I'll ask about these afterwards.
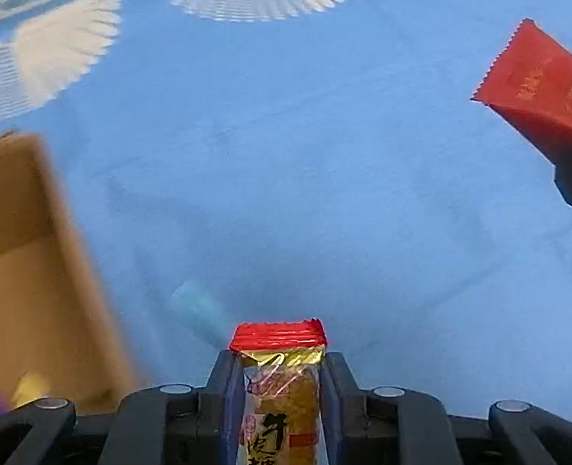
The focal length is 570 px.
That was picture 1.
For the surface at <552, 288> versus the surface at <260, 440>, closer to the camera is the surface at <260, 440>.
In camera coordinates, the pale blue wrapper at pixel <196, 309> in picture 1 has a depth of 0.40 m.
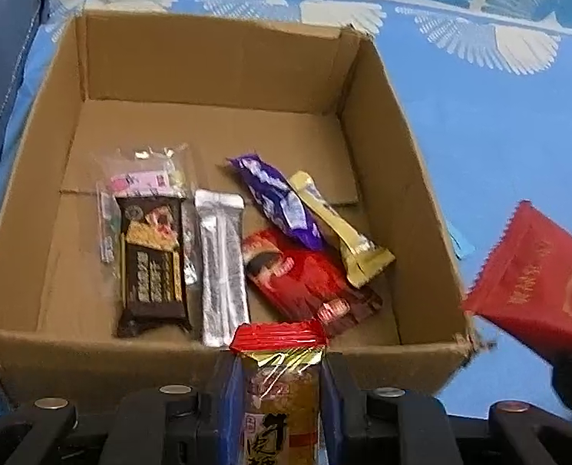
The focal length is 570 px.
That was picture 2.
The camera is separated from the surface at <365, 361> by 0.31 m.
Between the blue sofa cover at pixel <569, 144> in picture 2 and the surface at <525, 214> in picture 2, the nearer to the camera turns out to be the surface at <525, 214> in picture 2.
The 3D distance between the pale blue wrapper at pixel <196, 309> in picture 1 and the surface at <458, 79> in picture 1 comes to 0.33 m.
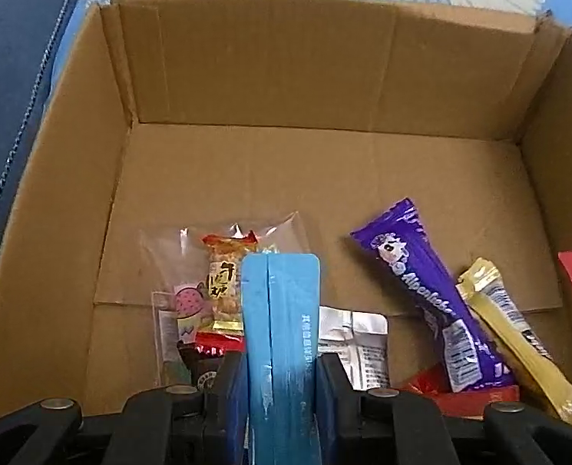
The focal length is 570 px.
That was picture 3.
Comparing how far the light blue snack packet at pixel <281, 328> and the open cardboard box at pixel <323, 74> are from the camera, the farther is the open cardboard box.
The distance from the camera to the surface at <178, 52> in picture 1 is 0.53 m.
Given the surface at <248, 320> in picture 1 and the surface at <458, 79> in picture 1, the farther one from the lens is the surface at <458, 79> in picture 1.
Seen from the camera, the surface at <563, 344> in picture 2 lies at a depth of 0.15 m.
